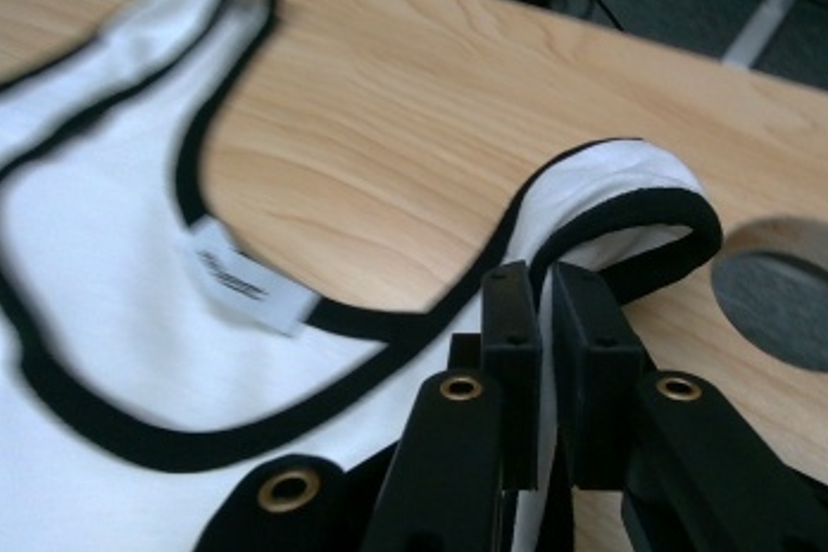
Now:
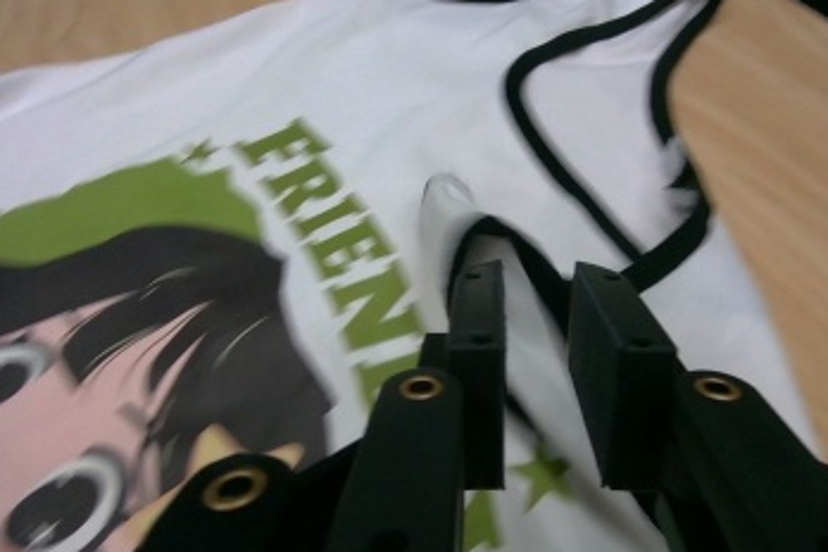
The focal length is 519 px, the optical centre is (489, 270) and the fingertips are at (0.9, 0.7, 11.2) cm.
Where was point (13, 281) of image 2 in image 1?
out of view
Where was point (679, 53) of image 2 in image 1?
[229, 86]
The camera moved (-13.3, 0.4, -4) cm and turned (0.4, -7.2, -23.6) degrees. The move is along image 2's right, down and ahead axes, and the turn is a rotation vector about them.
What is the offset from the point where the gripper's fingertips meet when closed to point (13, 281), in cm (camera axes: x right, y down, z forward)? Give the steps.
Match in image 1: out of view, so can't triangulate
Estimated depth ≈ 15.7 cm
Right of the camera ≈ -14.6 cm
Down from the camera ≈ 0.4 cm
Offset = (right, down, depth) - fingertips = (-14.6, 0.4, 15.7) - (0.9, 0.7, 11.2) = (-15.5, -0.3, 4.5) cm
Between the fingers? no
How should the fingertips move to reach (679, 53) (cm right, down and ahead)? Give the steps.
Match in image 1: (229, 86)
Lens distortion: small
With the camera's turn undone = (229, 86) rotated by (-0.4, 7.2, 23.6) degrees = (393, 26)
Parallax in x = 393 - 679 = -286 px
Pixels from centre = 393 - 489 = -96 px
Depth = (focal length · move right - pixels from centre · move ahead) / parallax = (519 · (-13.3) - (-96) · (-4)) / (-286) = (-6902.7 - 384) / (-286) = -7286.7 / (-286) = 25.5 cm
Right of the camera = (x - centre x) · depth / focal length = (679 - 489) · 25.5 / 519 = 9.3 cm
Down from the camera = (y - centre y) · depth / focal length = (53 - 270) · 25.5 / 519 = -10.7 cm
Offset = (right, down, depth) - fingertips = (9.3, -10.7, 25.5) - (0.9, 0.7, 11.2) = (8.4, -11.4, 14.3) cm
Between the fingers? no
